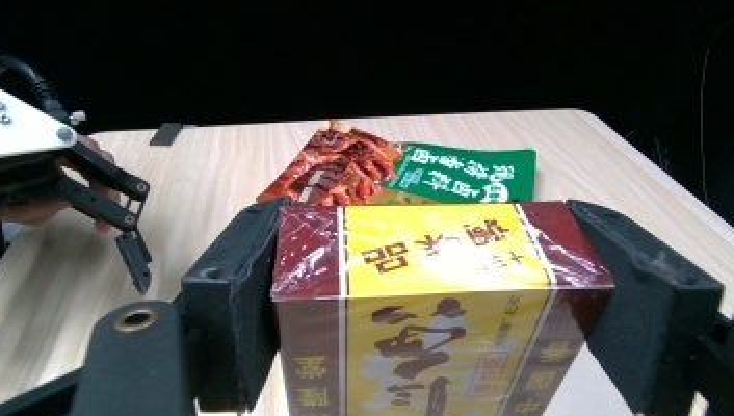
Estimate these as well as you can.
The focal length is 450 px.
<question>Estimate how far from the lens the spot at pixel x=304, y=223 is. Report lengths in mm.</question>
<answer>85 mm</answer>
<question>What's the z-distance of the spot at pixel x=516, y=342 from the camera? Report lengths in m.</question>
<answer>0.084 m</answer>
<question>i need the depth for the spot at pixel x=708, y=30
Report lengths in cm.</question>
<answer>109.8 cm</answer>
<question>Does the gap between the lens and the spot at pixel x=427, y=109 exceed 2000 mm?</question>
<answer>no</answer>
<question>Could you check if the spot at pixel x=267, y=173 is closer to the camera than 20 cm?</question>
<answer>no</answer>
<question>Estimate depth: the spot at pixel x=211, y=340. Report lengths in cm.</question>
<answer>6.9 cm</answer>
